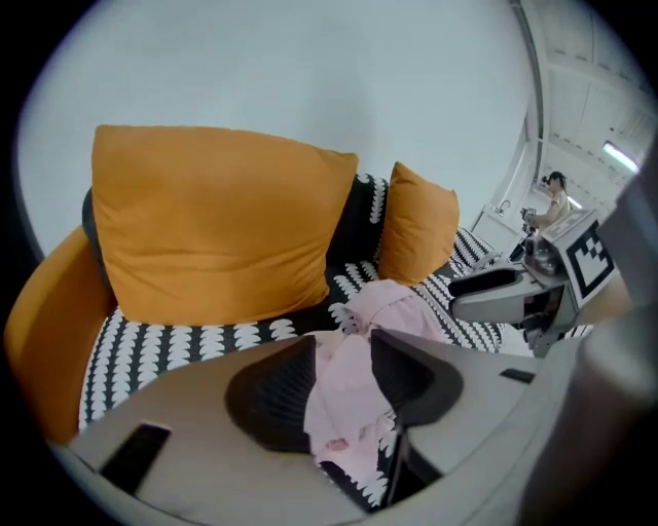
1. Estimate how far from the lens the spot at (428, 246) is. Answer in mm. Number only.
414
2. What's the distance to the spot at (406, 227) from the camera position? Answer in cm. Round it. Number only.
39
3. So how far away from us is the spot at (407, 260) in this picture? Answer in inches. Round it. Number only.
17
